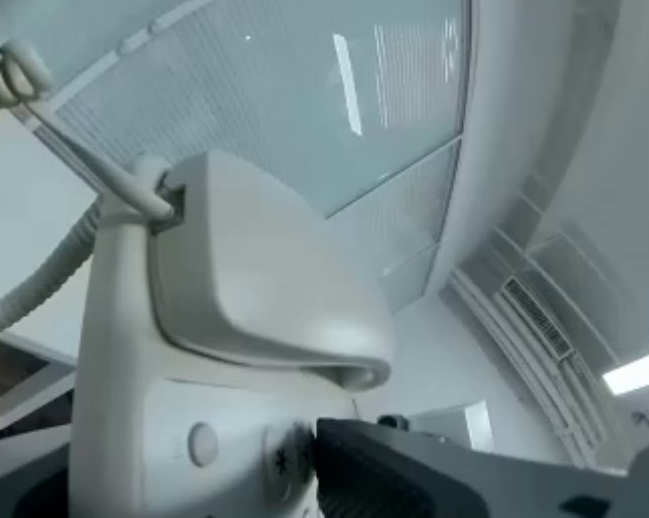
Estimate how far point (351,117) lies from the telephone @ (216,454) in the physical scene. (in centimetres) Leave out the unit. 124.1
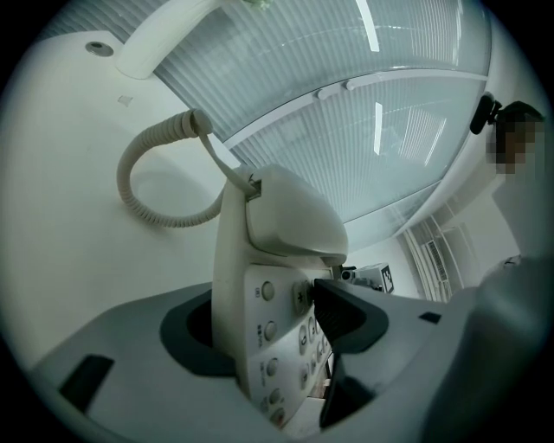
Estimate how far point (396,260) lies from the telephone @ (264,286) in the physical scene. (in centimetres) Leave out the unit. 356.4
